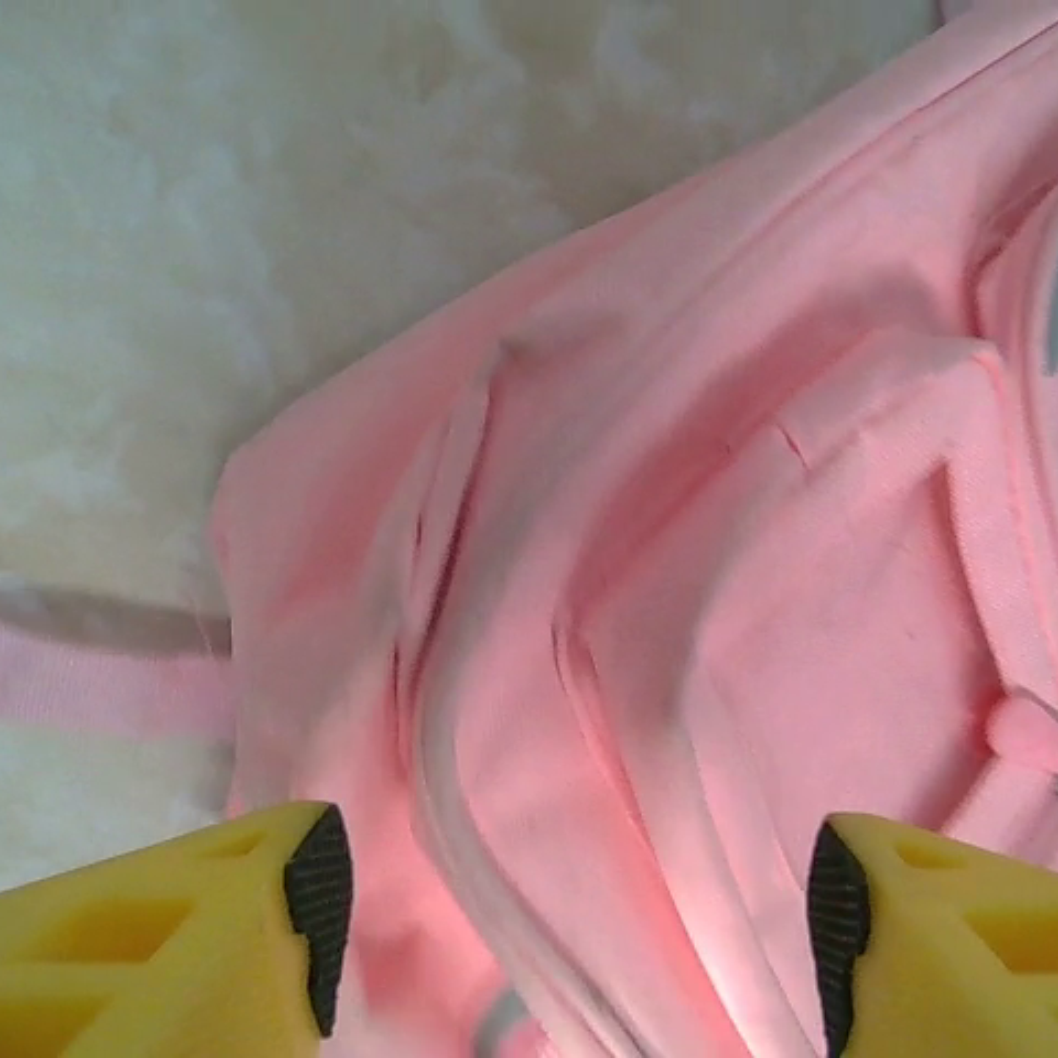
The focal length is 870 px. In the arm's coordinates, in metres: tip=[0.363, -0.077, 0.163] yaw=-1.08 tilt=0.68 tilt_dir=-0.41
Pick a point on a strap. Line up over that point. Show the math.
Strap: at (18, 673)
Going straight down, the gripper lands at: (437, 757)
Gap right in the image ~ -0.055 m
Gap up in the image ~ -0.003 m
Image right, in the arm's axes = (cos(yaw), sin(yaw)) = (cos(-1.08), sin(-1.08)) = (0.471, -0.882)
Image up, in the arm's axes = (-sin(yaw), cos(yaw)) = (0.882, 0.471)
Move = gap right * image right + gap up * image up = -0.055 * (0.471, -0.882) + (-0.003) * (0.882, 0.471) = (-0.029, 0.047) m
Target = tip + move = (0.363, -0.077) + (-0.029, 0.047) = (0.334, -0.030) m
Distance to move = sqrt((-0.029)**2 + 0.047**2) = 0.055 m
Lined up already (within 0.02 m)? 0.055 >= 0.02, so no
